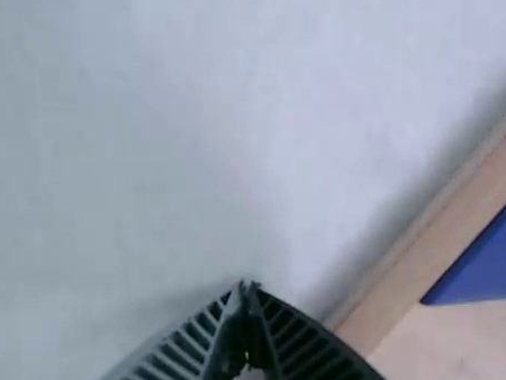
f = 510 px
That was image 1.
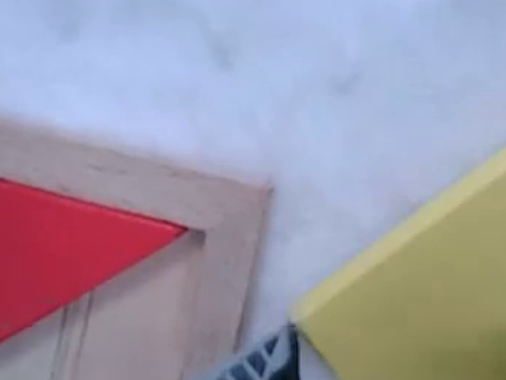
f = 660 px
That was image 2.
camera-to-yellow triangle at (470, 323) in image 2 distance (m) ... 0.11
